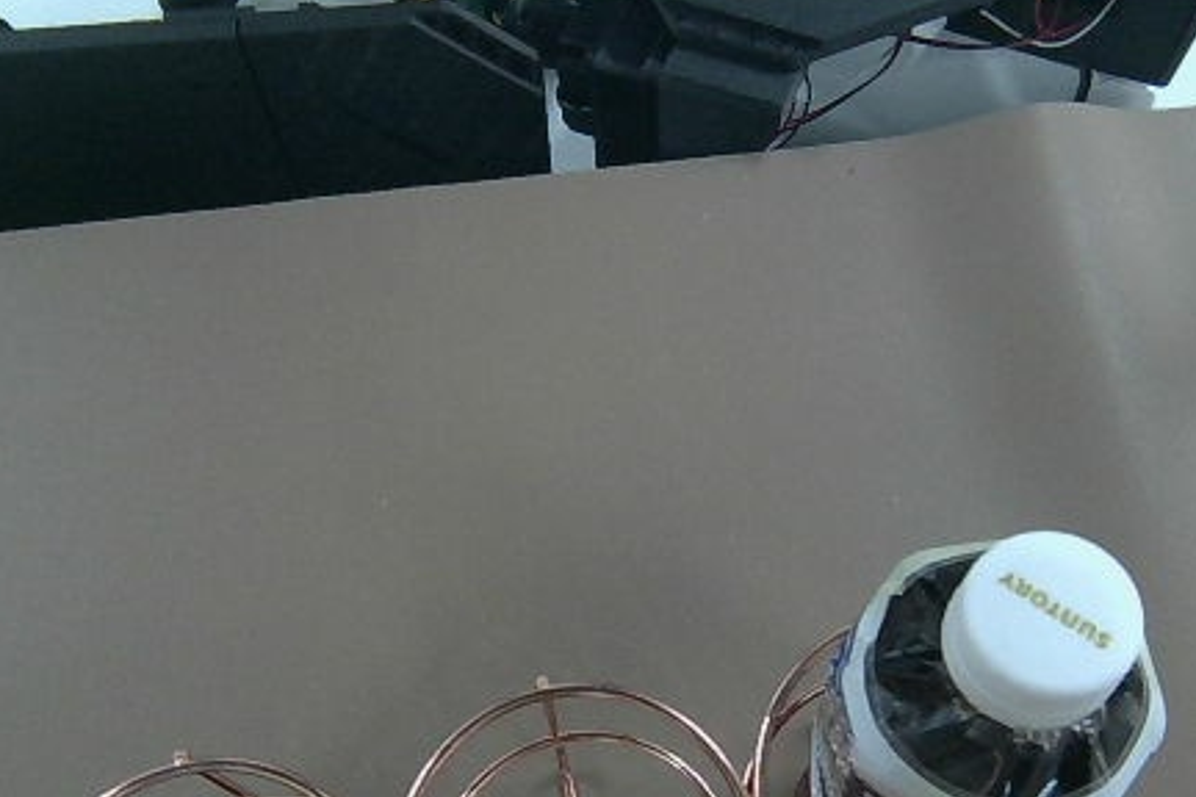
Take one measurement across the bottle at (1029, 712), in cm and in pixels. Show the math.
Physical span ≈ 8.1 cm
Edges: (824, 700), (1164, 721)
Apparent span = √((1164 − 824)² + (721 − 700)²) = 341 px
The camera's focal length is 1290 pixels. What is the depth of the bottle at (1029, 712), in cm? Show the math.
Distance from the camera = focal length × physical span / apparent span = 1290 × 8.1 / 341 = 30.6 cm
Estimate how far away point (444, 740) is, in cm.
49.0
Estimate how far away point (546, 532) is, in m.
0.520
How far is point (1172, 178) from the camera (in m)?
0.583
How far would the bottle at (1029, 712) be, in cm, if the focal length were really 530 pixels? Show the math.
Distance from the camera = focal length × physical span / apparent span = 530 × 8.1 / 341 = 12.6 cm
